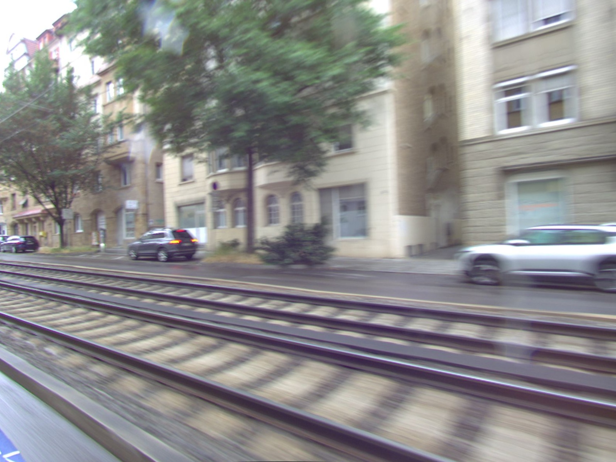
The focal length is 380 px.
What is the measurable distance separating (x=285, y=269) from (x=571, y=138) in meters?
10.8

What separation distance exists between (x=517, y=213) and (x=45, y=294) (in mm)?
15328

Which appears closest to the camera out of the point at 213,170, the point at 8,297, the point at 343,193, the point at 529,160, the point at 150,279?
the point at 8,297

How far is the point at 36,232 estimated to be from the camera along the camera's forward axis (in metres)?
38.6

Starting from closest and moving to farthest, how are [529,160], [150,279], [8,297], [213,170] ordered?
[8,297]
[150,279]
[529,160]
[213,170]

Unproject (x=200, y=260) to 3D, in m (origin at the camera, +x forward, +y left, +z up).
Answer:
(20.02, 5.71, -1.49)

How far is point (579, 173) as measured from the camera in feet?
44.0

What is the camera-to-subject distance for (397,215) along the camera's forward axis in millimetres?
17409

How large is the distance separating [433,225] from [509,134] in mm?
7896

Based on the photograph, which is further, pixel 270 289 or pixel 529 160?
pixel 529 160

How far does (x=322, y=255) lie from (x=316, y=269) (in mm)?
704

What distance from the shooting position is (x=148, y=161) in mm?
28415

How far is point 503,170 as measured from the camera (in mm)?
14567

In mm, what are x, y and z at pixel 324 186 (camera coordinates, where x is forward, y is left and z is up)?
(18920, -805, 2111)

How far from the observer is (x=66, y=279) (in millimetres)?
13416

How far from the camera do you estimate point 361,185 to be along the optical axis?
18.1 m

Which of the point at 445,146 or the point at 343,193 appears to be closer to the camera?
the point at 343,193

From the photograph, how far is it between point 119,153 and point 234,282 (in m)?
22.7

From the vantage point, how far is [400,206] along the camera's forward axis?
1780 cm

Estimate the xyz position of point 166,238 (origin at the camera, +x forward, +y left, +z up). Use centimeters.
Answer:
(1876, 708, -38)

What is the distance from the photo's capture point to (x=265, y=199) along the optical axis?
2123 cm

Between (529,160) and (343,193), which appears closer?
(529,160)

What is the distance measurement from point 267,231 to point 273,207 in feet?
6.07
